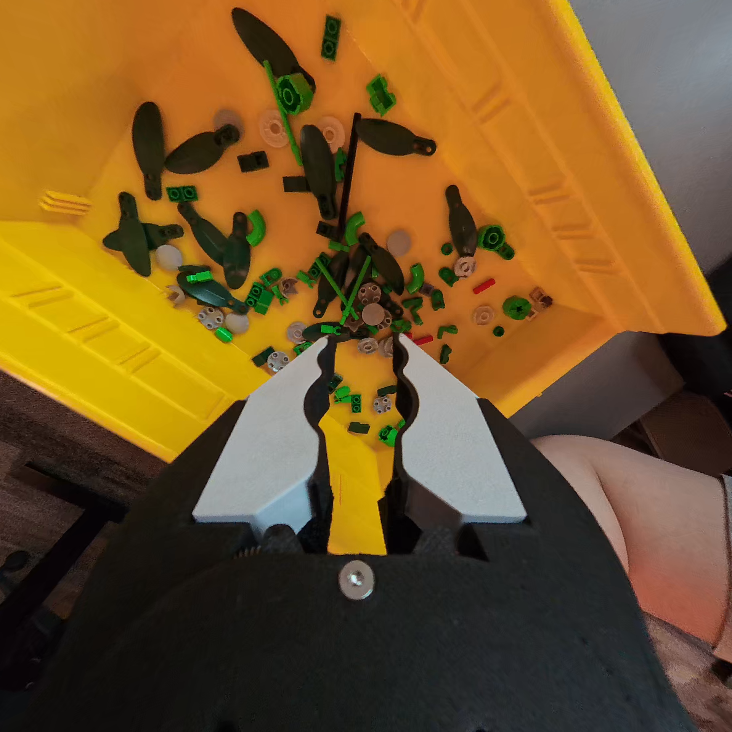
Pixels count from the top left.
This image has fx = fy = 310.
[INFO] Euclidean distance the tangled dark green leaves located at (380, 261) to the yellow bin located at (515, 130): 3.7 inches.
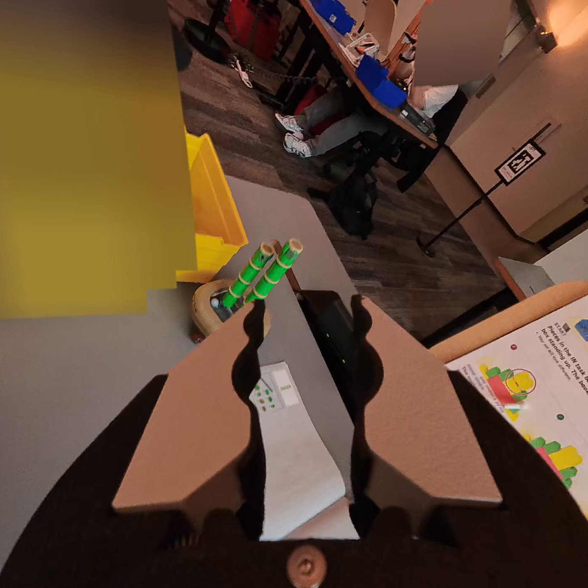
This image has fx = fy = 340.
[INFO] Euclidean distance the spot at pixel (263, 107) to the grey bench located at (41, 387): 120.1 inches.
